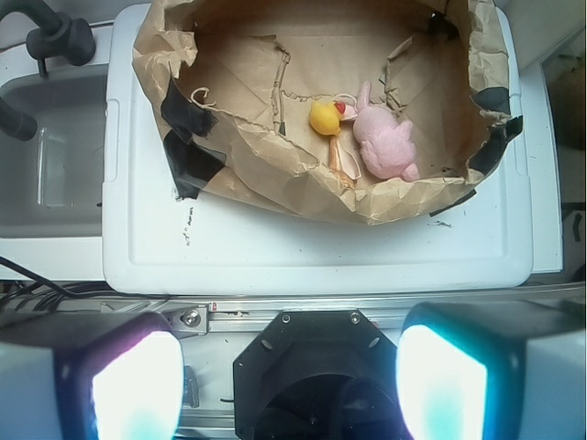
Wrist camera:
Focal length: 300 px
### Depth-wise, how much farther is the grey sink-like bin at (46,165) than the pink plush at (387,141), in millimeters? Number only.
55

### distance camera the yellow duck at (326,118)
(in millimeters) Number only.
258

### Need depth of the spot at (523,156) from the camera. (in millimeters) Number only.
277

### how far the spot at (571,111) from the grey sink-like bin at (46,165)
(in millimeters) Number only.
554

